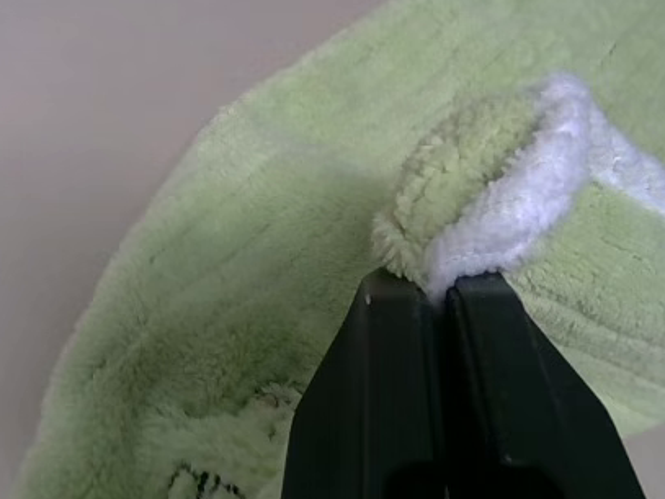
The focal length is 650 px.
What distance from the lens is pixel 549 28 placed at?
21.9cm

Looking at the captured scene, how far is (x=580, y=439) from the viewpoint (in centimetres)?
6.2

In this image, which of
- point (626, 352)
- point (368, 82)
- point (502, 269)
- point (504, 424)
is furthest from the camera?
point (368, 82)

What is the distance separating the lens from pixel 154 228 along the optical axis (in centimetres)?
11.8

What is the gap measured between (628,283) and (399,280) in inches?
1.75

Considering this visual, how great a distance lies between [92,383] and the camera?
10.3cm

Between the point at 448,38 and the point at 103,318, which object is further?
the point at 448,38

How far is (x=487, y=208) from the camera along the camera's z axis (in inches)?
3.25

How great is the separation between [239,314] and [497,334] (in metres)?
0.055

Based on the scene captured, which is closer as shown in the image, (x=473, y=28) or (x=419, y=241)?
(x=419, y=241)

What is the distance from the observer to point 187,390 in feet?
0.347

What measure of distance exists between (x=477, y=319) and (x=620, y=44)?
7.31 inches

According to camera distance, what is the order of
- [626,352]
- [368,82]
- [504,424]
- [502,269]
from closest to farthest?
[504,424] → [502,269] → [626,352] → [368,82]

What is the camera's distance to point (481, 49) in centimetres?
20.7

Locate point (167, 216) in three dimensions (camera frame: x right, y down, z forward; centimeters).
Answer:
(-3.0, -0.6, 12.0)

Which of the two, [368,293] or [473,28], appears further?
[473,28]

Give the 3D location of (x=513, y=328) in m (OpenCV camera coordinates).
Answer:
(0.020, 0.009, 0.072)

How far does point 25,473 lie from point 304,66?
129mm

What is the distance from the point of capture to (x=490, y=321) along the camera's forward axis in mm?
72

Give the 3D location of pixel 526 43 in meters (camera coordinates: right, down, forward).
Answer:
(0.066, -0.070, 0.213)

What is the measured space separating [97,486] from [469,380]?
0.198 feet

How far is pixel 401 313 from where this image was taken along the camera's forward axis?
74mm

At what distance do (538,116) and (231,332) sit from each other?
6.1 cm
